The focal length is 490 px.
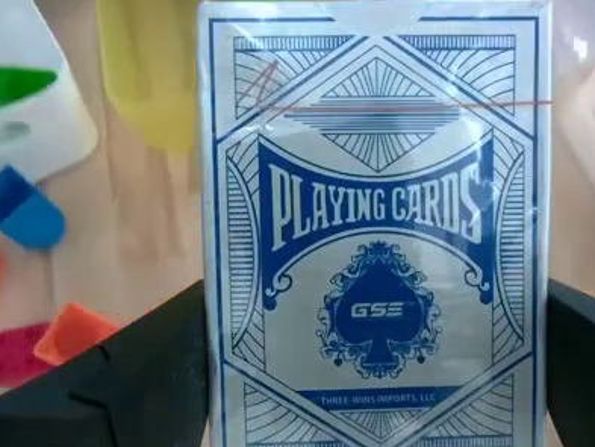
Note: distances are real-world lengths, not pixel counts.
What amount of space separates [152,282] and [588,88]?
39.1 centimetres

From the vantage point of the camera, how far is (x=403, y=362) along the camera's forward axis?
9.0 centimetres

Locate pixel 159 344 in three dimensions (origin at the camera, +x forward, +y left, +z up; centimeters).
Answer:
(7.6, 2.1, -1.8)

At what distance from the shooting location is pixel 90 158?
385 mm

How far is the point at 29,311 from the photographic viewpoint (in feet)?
1.100

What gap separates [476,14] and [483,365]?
0.064 meters

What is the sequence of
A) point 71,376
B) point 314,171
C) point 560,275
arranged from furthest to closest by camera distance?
point 560,275 → point 314,171 → point 71,376

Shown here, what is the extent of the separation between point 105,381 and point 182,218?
0.303 meters

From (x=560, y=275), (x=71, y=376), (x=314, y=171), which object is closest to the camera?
(x=71, y=376)

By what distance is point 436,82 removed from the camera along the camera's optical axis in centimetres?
8.6

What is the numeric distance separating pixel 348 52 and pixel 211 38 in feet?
0.080

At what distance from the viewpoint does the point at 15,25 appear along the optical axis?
0.432m

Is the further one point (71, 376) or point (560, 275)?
point (560, 275)

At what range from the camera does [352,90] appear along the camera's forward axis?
8.7 cm

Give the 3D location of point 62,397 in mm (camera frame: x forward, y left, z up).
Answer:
(62, 28, -21)

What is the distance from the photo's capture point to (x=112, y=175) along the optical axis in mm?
379

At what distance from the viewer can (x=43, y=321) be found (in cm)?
33.2

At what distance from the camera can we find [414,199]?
87mm

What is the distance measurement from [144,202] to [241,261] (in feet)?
0.974

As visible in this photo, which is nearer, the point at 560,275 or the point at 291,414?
the point at 291,414

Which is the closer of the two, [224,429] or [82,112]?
[224,429]

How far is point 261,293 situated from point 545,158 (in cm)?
5.7

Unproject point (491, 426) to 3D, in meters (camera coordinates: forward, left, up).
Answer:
(0.090, -0.037, -0.038)
